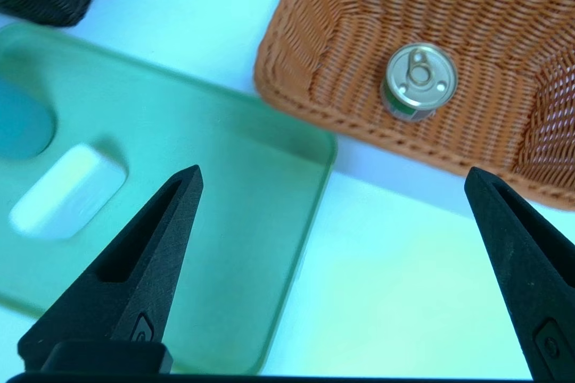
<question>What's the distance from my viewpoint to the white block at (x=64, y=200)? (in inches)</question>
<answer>11.0</answer>
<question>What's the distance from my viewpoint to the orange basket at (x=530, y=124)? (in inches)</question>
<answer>13.6</answer>
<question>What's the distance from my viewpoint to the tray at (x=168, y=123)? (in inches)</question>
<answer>13.9</answer>
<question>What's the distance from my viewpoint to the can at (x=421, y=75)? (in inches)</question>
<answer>12.5</answer>
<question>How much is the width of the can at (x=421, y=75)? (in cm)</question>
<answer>7.2</answer>
